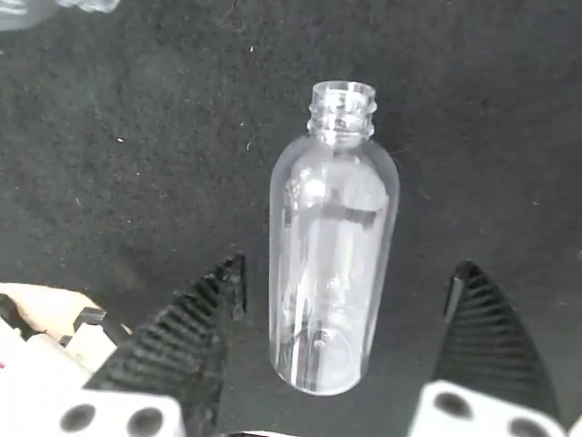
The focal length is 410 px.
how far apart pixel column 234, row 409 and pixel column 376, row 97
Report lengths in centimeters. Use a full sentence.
The distance of pixel column 234, row 409 from pixel column 376, row 97 is about 18.1cm.
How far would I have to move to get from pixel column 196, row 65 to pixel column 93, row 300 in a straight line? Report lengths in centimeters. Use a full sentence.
The distance from pixel column 196, row 65 to pixel column 93, row 300 is 12.6cm.
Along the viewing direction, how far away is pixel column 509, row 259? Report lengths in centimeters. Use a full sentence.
Seen from the camera, pixel column 509, row 259 lies at a depth of 16.1cm.
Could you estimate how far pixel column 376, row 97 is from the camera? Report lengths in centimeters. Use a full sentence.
The distance between the lens and pixel column 376, row 97 is 13.8cm.
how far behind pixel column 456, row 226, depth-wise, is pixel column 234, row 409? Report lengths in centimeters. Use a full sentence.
Along the optical axis, pixel column 234, row 409 is offset behind pixel column 456, row 226 by 7.1cm.
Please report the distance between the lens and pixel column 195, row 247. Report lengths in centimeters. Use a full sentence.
In camera coordinates, pixel column 195, row 247 has a depth of 17.6cm.
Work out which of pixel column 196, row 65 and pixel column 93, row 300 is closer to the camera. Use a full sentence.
Measured from the camera, the closer of pixel column 196, row 65 and pixel column 93, row 300 is pixel column 196, row 65.
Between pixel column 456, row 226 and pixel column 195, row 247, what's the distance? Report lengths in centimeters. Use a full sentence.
The vector from pixel column 456, row 226 to pixel column 195, row 247 has a length of 10.5cm.
